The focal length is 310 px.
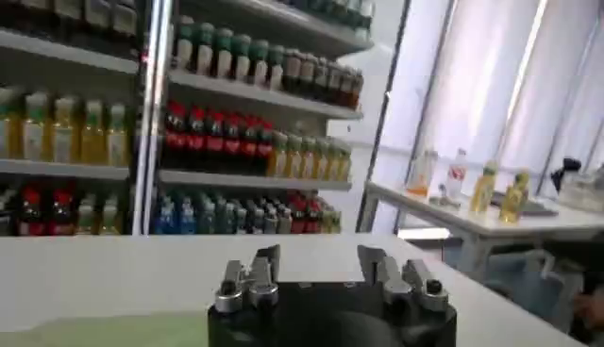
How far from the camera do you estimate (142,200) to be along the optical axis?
1.038 m

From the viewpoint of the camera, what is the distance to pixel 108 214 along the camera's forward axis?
1070mm

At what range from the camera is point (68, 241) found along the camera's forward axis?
418 millimetres

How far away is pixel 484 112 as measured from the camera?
2.933m

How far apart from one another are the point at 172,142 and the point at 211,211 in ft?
1.007

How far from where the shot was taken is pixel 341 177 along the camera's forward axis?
1.550 m

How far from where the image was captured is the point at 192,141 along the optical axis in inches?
46.01

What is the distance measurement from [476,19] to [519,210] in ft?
7.004

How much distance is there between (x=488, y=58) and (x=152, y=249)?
10.579 feet

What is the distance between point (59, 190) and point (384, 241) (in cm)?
107.3

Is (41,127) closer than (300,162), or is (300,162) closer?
(41,127)

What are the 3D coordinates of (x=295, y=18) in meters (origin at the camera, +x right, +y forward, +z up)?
(-0.030, 1.310, 0.673)

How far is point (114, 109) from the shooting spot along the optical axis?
3.436 ft

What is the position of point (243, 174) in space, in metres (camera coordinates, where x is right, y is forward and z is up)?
(-0.243, 1.284, 0.011)

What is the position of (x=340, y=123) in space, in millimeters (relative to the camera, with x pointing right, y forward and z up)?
(245, 2051, 352)

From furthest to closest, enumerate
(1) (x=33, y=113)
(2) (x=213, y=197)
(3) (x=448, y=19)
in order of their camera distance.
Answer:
(3) (x=448, y=19)
(2) (x=213, y=197)
(1) (x=33, y=113)

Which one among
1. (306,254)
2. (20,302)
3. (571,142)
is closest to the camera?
(20,302)

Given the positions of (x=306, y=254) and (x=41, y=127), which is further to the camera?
(x=41, y=127)

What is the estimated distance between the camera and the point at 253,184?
4.292 ft

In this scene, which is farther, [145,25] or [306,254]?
[145,25]

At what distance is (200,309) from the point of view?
1.106 feet

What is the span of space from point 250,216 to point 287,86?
1.953ft

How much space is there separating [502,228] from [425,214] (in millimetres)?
250
